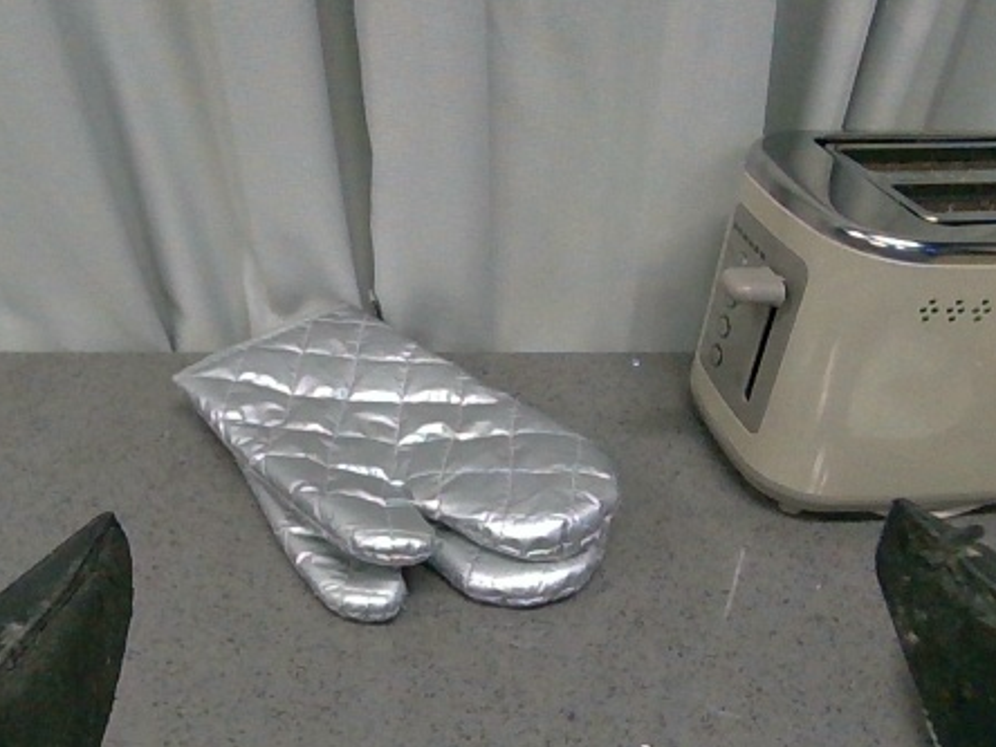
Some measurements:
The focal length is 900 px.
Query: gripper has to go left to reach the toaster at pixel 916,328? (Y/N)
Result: N
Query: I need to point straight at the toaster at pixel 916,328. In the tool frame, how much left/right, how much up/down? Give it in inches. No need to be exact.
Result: right by 10 inches, down by 5 inches
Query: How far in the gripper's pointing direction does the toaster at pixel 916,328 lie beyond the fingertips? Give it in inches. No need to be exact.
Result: 12 inches
